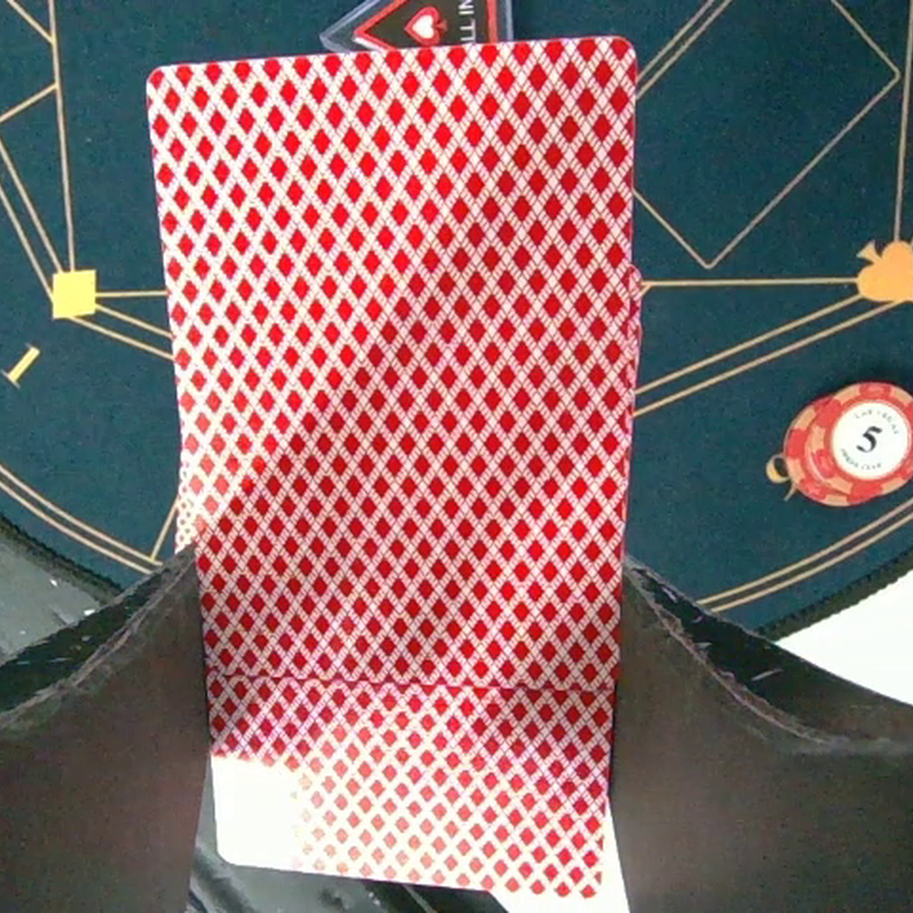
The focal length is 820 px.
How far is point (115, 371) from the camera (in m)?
0.30
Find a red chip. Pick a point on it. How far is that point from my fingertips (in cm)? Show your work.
Where the fingertips would meet: pixel (404, 556), depth: about 14.9 cm
Red chip: pixel (856, 436), depth: about 28.3 cm
Ahead = object depth - fingertip depth = 28.3 - 14.9 = 13.4 cm
Right of the fingertips: about 15.7 cm
Down from the fingertips: about -2.5 cm
Total distance = sqrt(ahead^2 + right^2 + down^2) = sqrt(13.4^2 + 15.7^2 + (-2.5)^2) = 20.8 cm
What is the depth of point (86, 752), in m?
0.08
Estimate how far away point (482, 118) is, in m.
0.10
